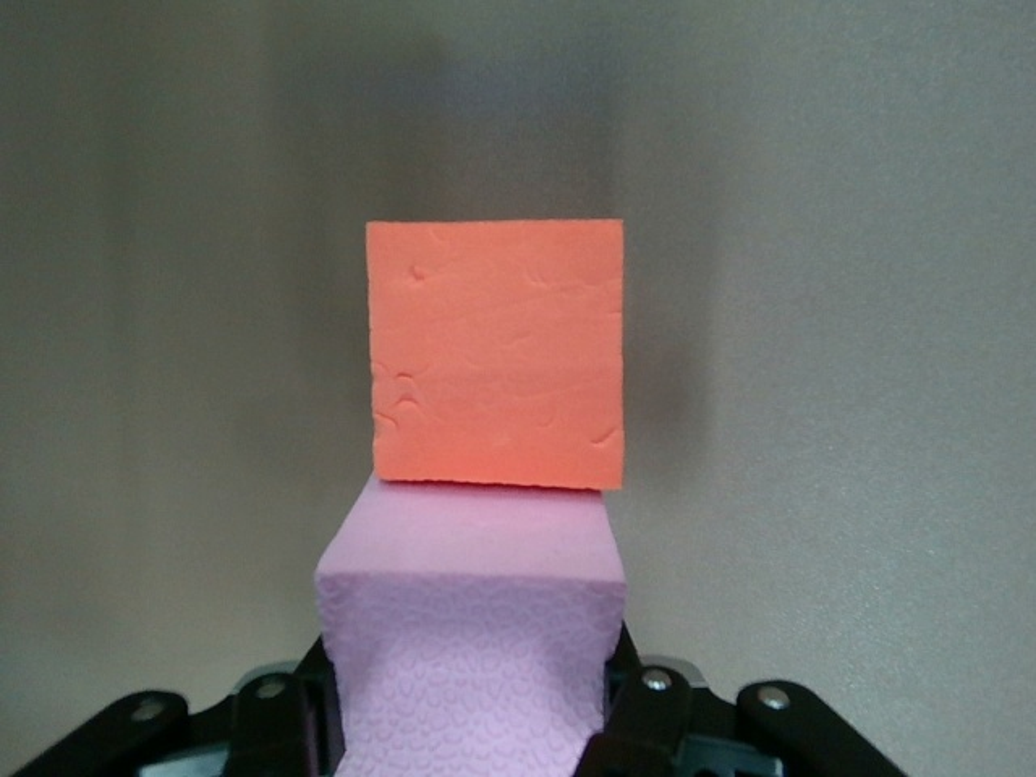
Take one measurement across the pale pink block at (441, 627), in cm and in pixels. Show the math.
Physical size ≈ 5.9 cm
Opposite edges: (321, 627), (620, 627)
Size in the image = 620 - 321 = 299 px
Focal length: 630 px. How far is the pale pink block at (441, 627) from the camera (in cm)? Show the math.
Depth = focal length × physical size / size in the image = 630 × 5.9 / 299 = 12.4 cm
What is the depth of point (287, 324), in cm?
23.1
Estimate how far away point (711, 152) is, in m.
0.19
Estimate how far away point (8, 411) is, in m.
0.27
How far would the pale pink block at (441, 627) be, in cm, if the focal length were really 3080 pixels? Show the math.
Depth = focal length × physical size / size in the image = 3080 × 5.9 / 299 = 60.8 cm
